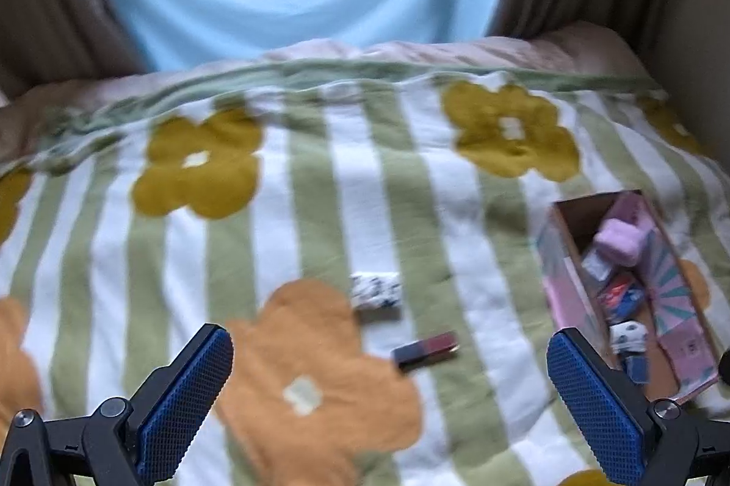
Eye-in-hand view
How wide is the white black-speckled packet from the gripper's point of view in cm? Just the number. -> 6.6
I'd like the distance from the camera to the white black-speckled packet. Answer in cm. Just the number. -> 47.8
